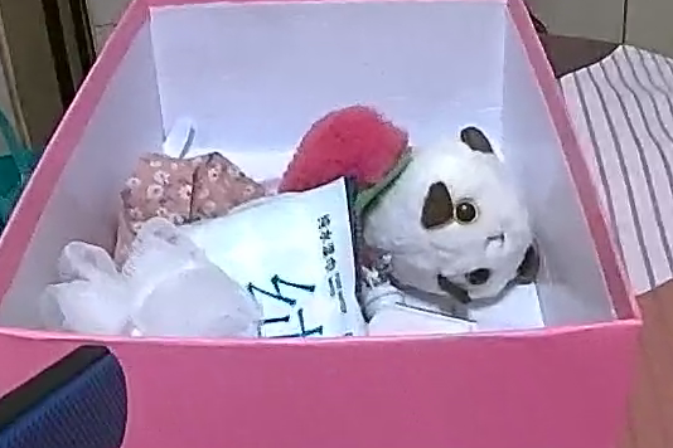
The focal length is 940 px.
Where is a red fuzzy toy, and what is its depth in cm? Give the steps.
Pixel: (344, 147)
Edges: (295, 149), (410, 149)
Size in pixels = 410 - 295 = 115 px
Physical size ~ 4.9 cm
Distance from the camera = focal length * physical size / size in pixels = 940 * 4.9 / 115 = 40.1 cm
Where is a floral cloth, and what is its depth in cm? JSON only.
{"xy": [187, 185], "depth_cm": 40.2}
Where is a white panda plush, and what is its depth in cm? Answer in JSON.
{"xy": [458, 217], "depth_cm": 39.1}
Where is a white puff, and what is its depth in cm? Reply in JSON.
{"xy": [143, 292], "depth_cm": 30.1}
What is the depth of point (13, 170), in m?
1.147
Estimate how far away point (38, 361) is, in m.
0.253
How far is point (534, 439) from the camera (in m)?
0.273
